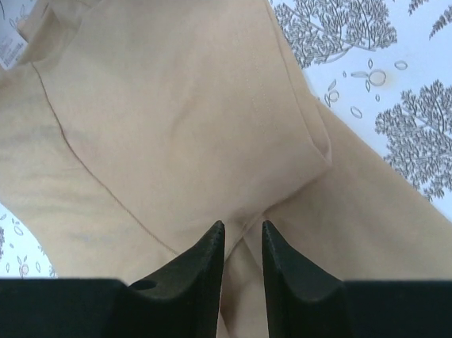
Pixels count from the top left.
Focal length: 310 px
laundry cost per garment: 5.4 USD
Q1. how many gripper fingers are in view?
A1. There are two gripper fingers in view.

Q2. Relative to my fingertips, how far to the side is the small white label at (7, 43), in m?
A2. Left: 0.206m.

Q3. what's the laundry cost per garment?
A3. 5.4 USD

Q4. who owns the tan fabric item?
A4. Can't tell who owns it from the photo.

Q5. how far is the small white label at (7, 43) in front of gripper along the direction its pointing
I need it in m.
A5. 0.186m.

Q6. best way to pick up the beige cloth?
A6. pinch a fold and lift gently

